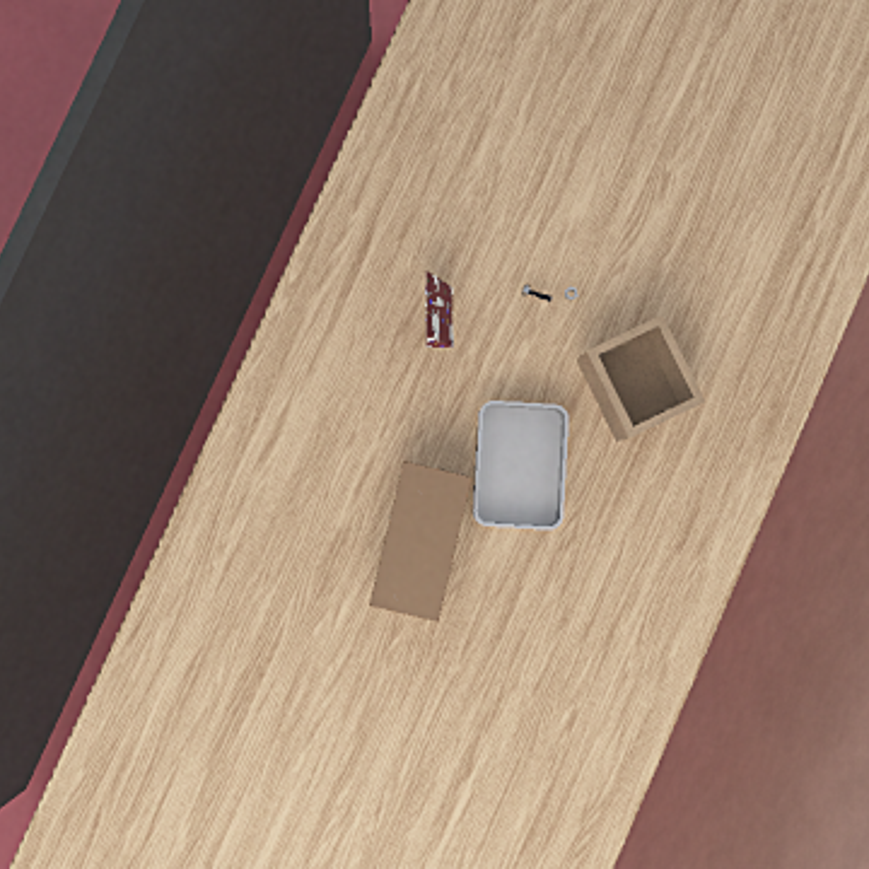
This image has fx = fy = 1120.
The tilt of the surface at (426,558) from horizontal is 0°.
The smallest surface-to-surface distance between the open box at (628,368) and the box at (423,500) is 15.9 cm.
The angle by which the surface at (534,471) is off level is 0°.
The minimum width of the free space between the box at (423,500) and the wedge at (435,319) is 12.6 cm.
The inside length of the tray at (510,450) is 12.4 cm.
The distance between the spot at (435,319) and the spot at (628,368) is 21.9 cm.
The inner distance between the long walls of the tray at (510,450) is 8.6 cm.
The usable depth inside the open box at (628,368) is 6.3 cm.
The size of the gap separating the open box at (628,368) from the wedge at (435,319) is 13.2 cm.
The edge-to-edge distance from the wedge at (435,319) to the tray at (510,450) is 7.1 cm.
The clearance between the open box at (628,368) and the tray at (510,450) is 3.8 cm.
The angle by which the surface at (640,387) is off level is 0°.
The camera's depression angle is 86°.
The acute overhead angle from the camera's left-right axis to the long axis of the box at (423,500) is 77°.
